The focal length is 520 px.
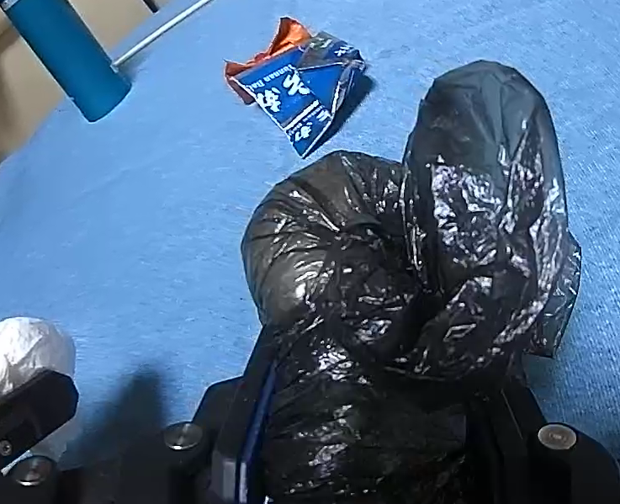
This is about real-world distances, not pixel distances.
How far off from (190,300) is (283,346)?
170mm

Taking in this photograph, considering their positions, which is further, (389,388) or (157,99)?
(157,99)

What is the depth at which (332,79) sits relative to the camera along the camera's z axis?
28.9 cm

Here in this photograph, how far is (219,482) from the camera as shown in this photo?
0.239 ft

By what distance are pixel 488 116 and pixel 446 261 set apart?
0.114 ft

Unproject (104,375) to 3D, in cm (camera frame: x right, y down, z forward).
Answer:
(-11.0, 6.7, 25.7)

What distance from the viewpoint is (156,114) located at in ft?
1.458

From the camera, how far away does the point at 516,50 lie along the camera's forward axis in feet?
0.864

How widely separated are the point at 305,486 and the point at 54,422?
11.6 centimetres

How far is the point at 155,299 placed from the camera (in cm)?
27.7

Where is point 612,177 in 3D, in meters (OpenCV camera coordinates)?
(0.123, -0.029, 0.184)

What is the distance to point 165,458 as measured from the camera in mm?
74

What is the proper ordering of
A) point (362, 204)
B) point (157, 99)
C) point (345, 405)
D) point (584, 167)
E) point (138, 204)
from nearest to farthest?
point (345, 405) < point (362, 204) < point (584, 167) < point (138, 204) < point (157, 99)

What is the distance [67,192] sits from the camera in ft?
1.437

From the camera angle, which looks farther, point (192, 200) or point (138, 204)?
point (138, 204)

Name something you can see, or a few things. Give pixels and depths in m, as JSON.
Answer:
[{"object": "paper ball", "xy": [8, 361], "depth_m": 0.151}, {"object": "bunched black plastic bag", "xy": [421, 280], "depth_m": 0.099}]

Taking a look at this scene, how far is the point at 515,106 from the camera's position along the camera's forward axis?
4.15 inches

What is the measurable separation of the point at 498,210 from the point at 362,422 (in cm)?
4.7
